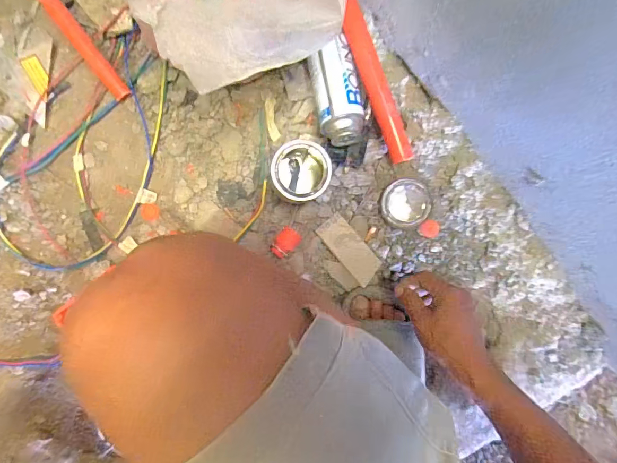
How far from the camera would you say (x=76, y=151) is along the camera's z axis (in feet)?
1.994

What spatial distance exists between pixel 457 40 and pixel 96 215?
1.903 ft

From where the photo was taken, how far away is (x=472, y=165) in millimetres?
557

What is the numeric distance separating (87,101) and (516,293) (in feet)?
2.412

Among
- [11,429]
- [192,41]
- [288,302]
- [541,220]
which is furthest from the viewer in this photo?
[11,429]

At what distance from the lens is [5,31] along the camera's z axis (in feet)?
1.987

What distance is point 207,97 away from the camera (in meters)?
0.620

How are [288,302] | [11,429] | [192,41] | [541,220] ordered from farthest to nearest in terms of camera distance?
[11,429] → [541,220] → [192,41] → [288,302]

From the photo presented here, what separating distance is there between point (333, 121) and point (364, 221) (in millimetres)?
169

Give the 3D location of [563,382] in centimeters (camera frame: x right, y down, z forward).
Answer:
(38.2, 22.6, 58.4)

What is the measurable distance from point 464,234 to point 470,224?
0.021 meters

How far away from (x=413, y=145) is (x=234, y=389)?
47.5 centimetres

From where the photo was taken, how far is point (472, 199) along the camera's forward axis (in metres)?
0.562

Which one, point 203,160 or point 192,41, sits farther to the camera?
point 203,160

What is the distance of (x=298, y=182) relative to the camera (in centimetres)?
62.8

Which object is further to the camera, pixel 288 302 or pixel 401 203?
pixel 401 203

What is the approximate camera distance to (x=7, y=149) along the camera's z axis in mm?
598

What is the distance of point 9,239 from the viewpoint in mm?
603

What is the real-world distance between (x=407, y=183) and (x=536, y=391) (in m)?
0.363

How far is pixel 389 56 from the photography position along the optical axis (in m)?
0.591

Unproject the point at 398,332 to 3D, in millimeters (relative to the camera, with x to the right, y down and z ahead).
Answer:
(135, 152, 578)

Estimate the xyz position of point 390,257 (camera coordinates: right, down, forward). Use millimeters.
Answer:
(132, 42, 622)

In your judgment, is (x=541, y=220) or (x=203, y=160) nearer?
(x=541, y=220)
